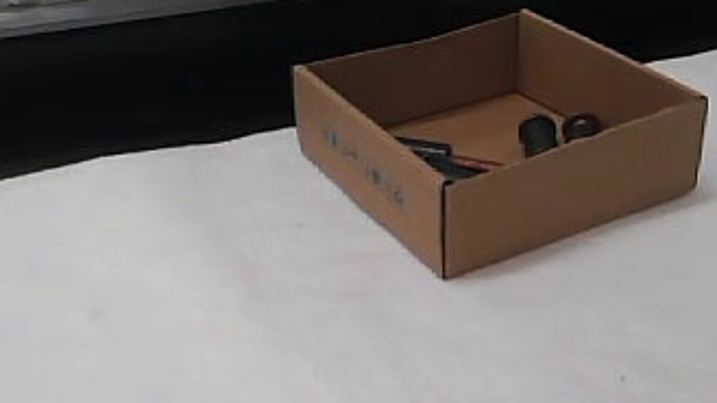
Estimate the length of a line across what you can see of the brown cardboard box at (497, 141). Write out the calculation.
Actual size: about 17.9 cm
Edges: (337, 181), (695, 93)
Apparent size = sqrt((695 - 337)^2 + (181 - 93)^2) = 369 px
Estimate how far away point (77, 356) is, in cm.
43.8
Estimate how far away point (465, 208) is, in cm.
46.0
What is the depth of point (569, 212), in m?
0.495
